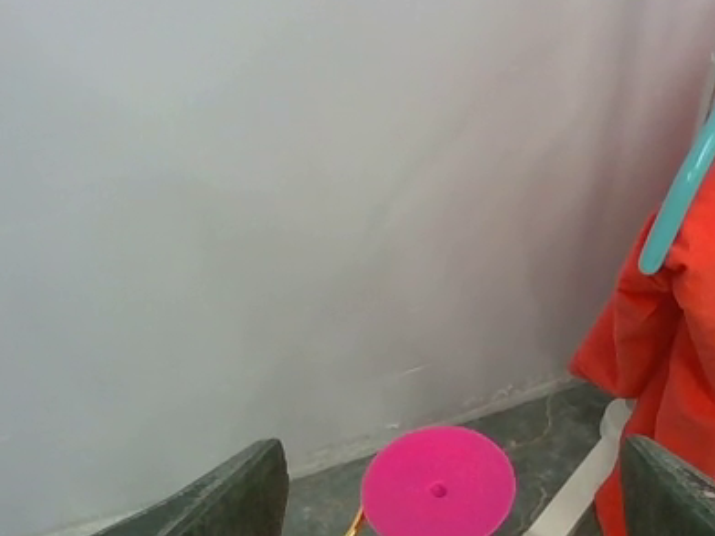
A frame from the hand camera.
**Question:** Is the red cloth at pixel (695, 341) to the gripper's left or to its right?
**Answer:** right

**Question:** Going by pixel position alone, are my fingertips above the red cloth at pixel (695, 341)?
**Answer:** No.

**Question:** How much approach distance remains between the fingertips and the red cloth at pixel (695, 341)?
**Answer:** Approximately 6.7 inches.

